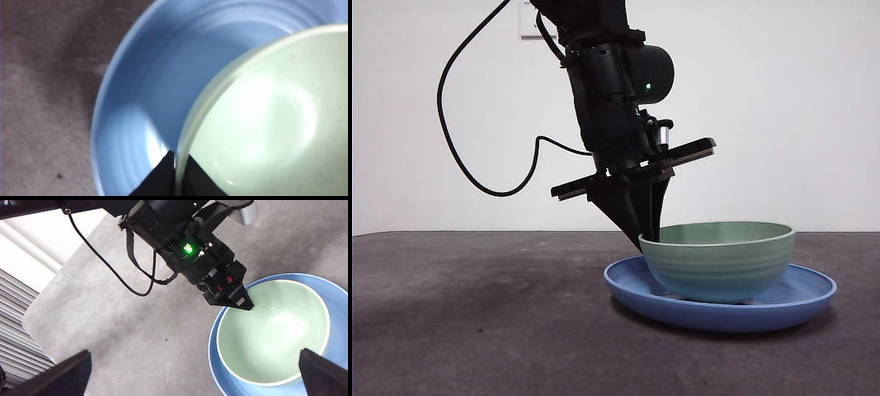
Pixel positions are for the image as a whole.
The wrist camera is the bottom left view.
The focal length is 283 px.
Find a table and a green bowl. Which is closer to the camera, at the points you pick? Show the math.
Table: pixel (146, 348), depth: about 48.6 cm
Green bowl: pixel (272, 329), depth: about 38.5 cm
Compare the depths: 38.5 < 48.6
Answer: green bowl
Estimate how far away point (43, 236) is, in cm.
132.8
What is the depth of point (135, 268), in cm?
62.9
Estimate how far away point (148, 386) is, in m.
0.44
